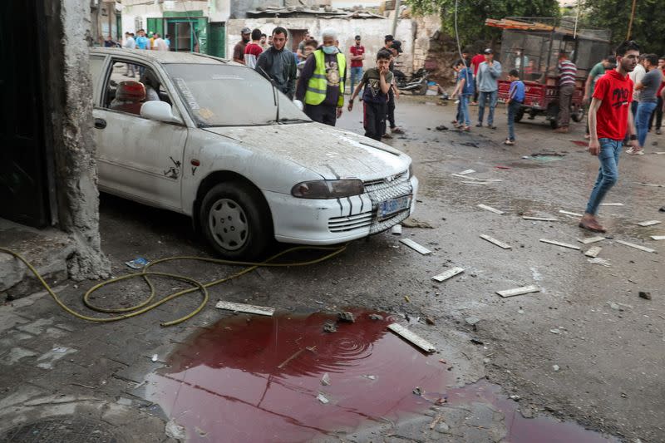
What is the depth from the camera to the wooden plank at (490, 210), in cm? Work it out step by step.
Edges: (477, 205), (503, 213)
True span parallel to the image plane ≈ 35.0 cm
Span in the image = √((503 − 477)² + (213 − 205)²) = 27 px
Focal length ≈ 590 px
Distance = focal length × true span / span in the image = 590 × 35.0 / 27 = 764.8 cm
